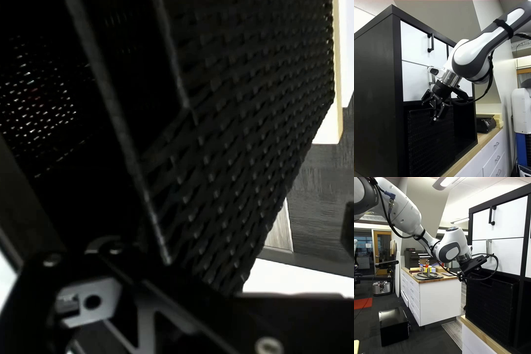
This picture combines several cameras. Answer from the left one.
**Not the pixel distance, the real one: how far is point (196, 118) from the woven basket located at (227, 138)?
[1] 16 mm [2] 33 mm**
[2]

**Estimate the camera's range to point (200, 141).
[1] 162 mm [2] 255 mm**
[1]

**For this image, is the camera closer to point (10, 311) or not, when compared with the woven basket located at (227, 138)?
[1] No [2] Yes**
[2]

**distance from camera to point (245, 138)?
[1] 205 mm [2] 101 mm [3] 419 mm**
[1]

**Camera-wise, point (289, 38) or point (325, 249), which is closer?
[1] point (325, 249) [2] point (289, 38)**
[2]

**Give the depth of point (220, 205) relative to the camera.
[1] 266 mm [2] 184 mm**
[2]

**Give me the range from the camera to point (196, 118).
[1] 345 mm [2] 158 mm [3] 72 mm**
[2]

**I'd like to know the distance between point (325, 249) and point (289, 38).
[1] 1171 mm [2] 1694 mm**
[2]

